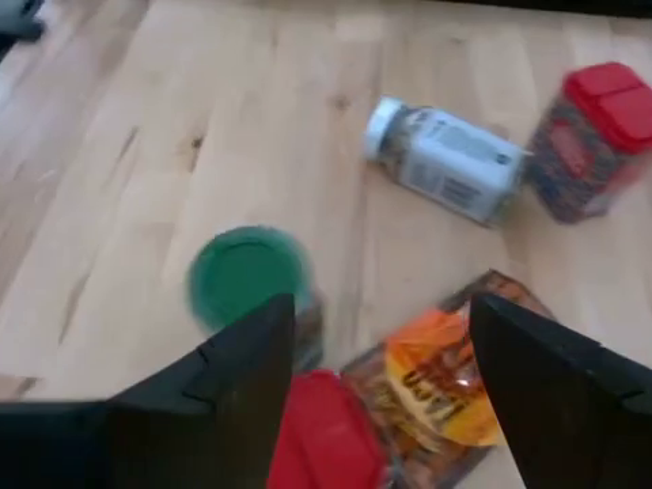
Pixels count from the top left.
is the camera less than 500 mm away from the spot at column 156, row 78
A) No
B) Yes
B) Yes
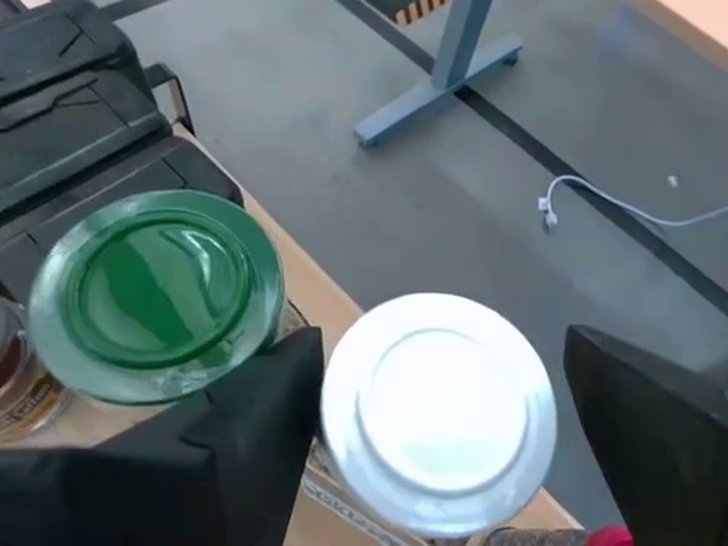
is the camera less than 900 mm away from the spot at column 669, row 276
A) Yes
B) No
B) No
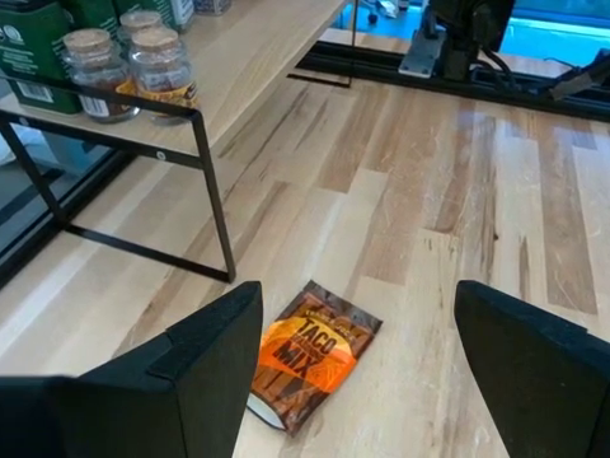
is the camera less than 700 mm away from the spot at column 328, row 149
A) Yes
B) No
A) Yes
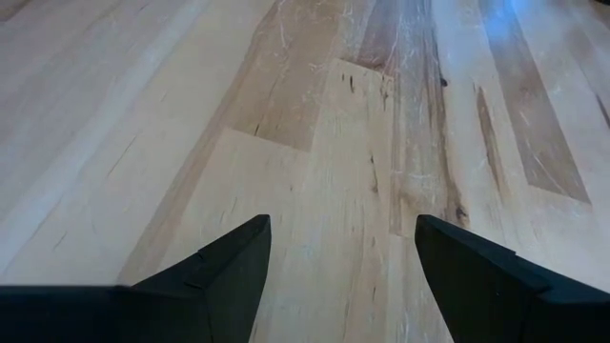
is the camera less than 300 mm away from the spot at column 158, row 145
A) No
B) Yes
B) Yes
